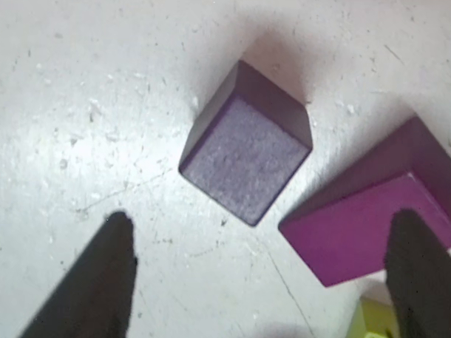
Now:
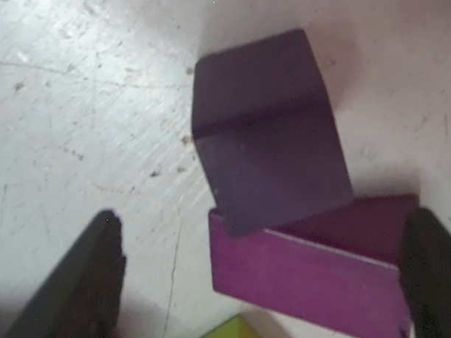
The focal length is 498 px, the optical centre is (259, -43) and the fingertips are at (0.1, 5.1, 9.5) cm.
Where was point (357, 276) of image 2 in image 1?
[387, 202]
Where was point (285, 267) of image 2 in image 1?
[344, 232]
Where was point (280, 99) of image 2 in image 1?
[214, 114]
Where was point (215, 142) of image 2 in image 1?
[193, 168]
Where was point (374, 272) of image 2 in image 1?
[396, 190]
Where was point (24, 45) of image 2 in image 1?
[92, 187]
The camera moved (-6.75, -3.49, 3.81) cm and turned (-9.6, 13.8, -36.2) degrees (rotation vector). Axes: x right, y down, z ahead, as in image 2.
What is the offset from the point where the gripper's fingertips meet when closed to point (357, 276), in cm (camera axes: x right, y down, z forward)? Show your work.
Match in image 1: (387, 202)
Lens distortion: small
Without the rotation = (387, 202) rotated by (9.6, -13.8, 36.2) degrees = (135, 101)
Disparity in x = 135 − 357 = -222 px
Pixels from centre = 135 − 259 = -124 px
Depth = (focal length × move right − pixels from centre × move ahead) ÷ disparity = (498 × (-6.75) − (-124) × 3.81) ÷ (-222) = (-3361.5 − (-472.44)) ÷ (-222) = -2889.06 ÷ (-222) = 13.0 cm
Right of the camera ≈ 2.6 cm
Down from the camera ≈ 7.8 cm
From the fingertips = (right, down, depth) − fingertips = (2.6, 7.8, 13.0) − (0.1, 5.1, 9.5) = (2.5, 2.7, 3.5) cm
Between the fingers? no
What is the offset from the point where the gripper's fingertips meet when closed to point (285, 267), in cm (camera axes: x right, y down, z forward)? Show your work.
Match in image 1: (344, 232)
Lens distortion: small
Without the rotation = (344, 232) rotated by (9.6, -13.8, 36.2) degrees = (84, 103)
Disparity in x = 84 − 285 = -201 px
Pixels from centre = 84 − 259 = -175 px
Depth = (focal length × move right − pixels from centre × move ahead) ÷ disparity = (498 × (-6.75) − (-175) × 3.81) ÷ (-201) = (-3361.5 − (-666.75)) ÷ (-201) = -2694.75 ÷ (-201) = 13.4 cm
Right of the camera ≈ 0.7 cm
Down from the camera ≈ 7.8 cm
From the fingertips = (right, down, depth) − fingertips = (0.7, 7.8, 13.4) − (0.1, 5.1, 9.5) = (0.6, 2.7, 3.9) cm
Between the fingers? no
